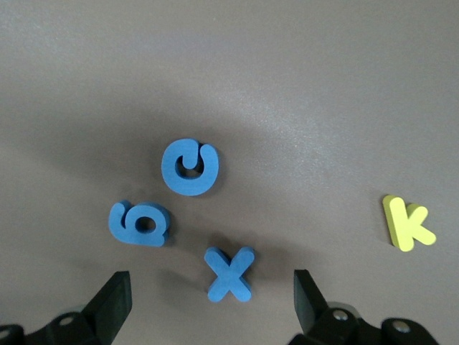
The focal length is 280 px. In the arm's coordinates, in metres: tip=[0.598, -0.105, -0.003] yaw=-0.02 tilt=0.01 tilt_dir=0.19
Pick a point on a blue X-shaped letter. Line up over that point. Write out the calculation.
Blue X-shaped letter: pixel (228, 271)
Going straight down, the gripper lands at: (212, 274)
Gap right in the image ≈ 0.009 m
Gap up in the image ≈ 0.003 m
Image right, in the arm's axes = (cos(yaw), sin(yaw)) = (cos(-0.02), sin(-0.02)) = (1.000, -0.020)
Image up, in the arm's axes = (-sin(yaw), cos(yaw)) = (0.020, 1.000)
Move = gap right * image right + gap up * image up = 0.009 * (1.000, -0.020) + 0.003 * (0.020, 1.000) = (0.009, 0.003) m
Target = tip + move = (0.598, -0.105) + (0.009, 0.003) = (0.607, -0.102) m
Distance to move = sqrt(0.009^2 + 0.003^2) = 0.009 m
Lined up to begin with (within 0.02 m)? 0.009 < 0.02, so yes
